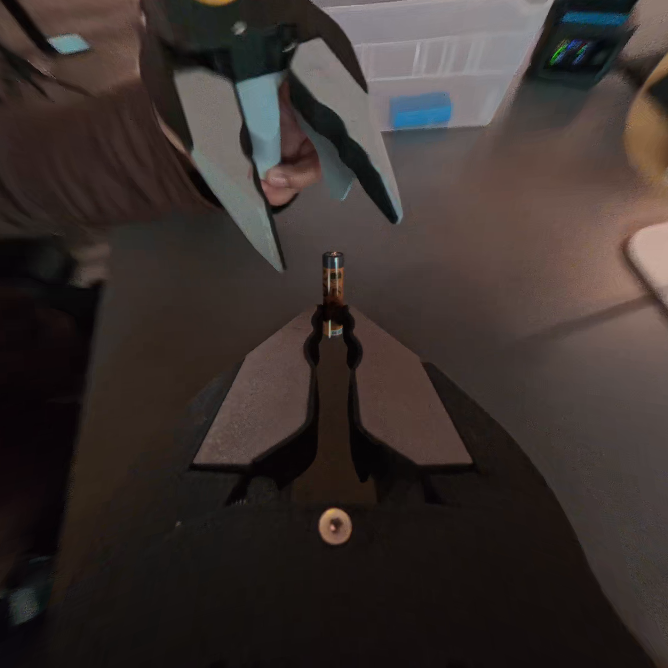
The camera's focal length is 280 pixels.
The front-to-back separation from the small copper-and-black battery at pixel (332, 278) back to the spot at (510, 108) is 18 cm.
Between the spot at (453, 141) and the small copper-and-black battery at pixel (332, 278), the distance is 27 cm.
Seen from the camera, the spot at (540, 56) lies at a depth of 30 cm.
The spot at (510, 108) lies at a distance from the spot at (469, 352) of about 30 cm.
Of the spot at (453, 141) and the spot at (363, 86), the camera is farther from the spot at (453, 141).
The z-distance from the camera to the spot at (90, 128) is 24 cm.
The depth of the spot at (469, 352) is 21 cm.
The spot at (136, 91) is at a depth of 23 cm.
